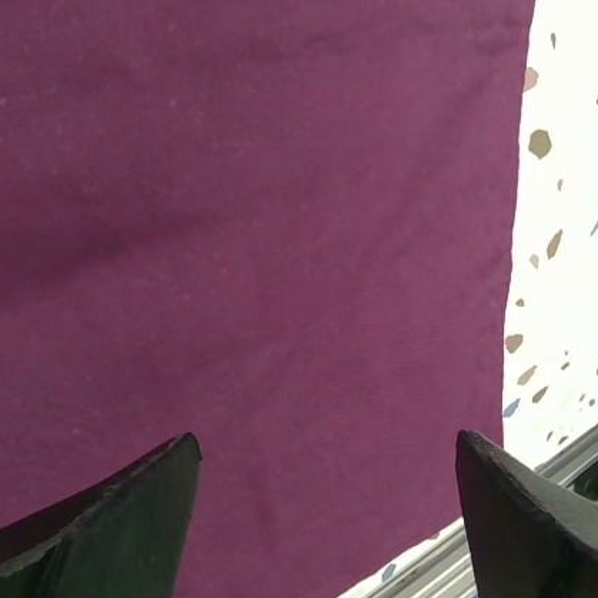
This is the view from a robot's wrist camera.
the cloth seen at (214, 219) separation from fingertips - 112 millimetres
